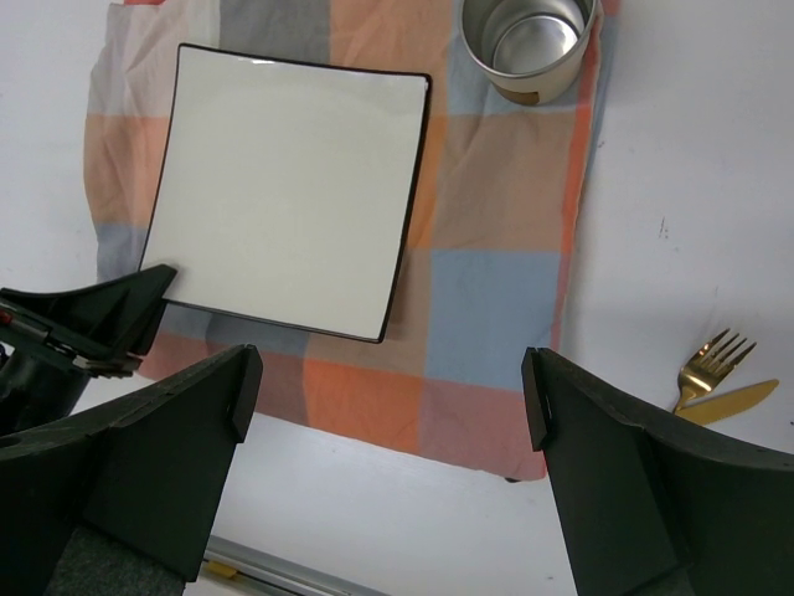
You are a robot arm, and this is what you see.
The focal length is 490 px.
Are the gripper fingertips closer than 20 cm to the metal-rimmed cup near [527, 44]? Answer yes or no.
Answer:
no
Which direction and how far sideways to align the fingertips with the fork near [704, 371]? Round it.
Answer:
21 cm right
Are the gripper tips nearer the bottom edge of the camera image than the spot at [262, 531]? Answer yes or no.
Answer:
no
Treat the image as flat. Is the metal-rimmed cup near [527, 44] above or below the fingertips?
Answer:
above
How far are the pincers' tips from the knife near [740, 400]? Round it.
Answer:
30 cm
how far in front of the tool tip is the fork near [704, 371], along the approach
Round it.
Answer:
9 cm
